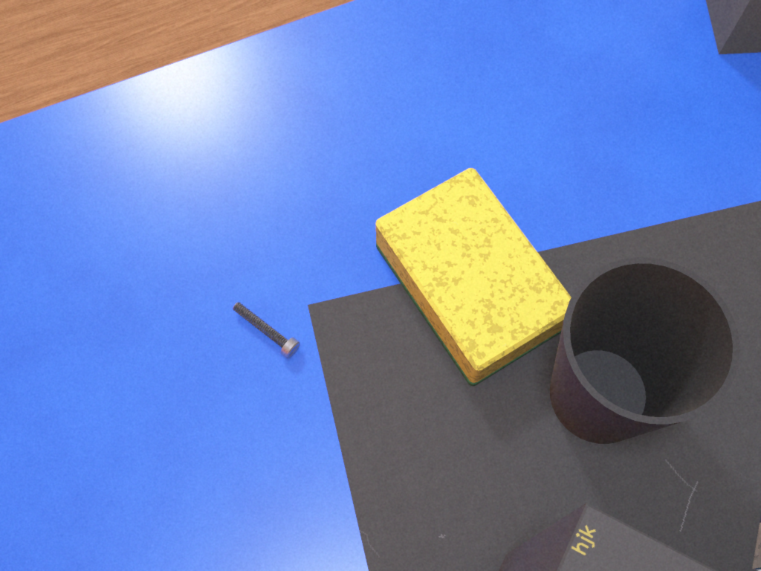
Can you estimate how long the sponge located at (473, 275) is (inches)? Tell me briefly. Somewhere around 4.0 inches.
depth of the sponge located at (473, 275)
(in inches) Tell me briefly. 18.1 inches, roughly.
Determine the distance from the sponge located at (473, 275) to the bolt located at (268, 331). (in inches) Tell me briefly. Looks like 4.5 inches.
